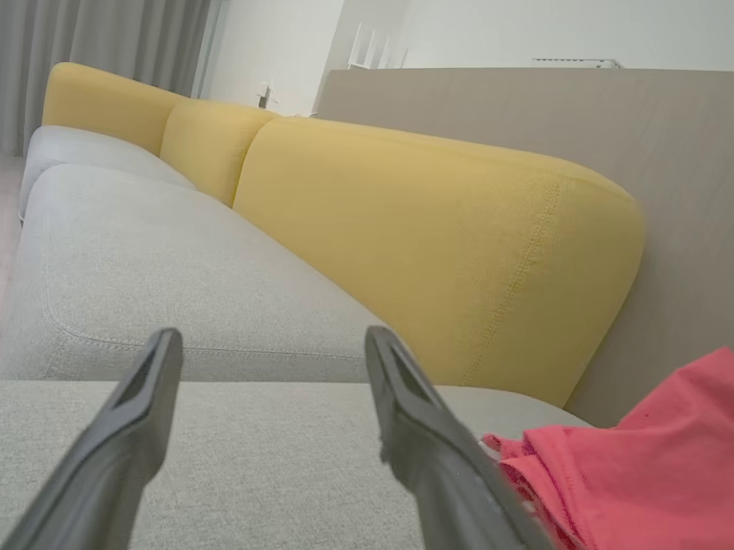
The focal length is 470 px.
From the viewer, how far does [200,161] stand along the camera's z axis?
5.968ft

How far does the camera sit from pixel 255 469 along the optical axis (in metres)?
0.273

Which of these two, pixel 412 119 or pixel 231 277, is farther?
pixel 412 119

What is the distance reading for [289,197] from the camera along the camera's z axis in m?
1.253

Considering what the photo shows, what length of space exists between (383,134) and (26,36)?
9.209 ft

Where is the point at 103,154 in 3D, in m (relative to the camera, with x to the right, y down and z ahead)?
(-0.928, -0.437, 1.539)

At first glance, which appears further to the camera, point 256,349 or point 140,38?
point 140,38

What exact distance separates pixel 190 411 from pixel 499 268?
543 mm

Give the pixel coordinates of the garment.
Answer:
[652,494]

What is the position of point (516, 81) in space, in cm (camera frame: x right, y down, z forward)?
(32.5, -43.2, 115.4)

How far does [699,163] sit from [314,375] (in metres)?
0.704

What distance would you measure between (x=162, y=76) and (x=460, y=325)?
3.145m

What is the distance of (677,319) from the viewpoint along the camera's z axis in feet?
2.731

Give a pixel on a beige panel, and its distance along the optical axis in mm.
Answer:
(711, 178), 830 mm

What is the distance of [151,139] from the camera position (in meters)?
2.369

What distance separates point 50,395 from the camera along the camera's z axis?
0.890ft

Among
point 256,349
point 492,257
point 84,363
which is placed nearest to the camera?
point 84,363

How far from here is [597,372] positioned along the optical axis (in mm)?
897

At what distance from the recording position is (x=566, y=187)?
741mm
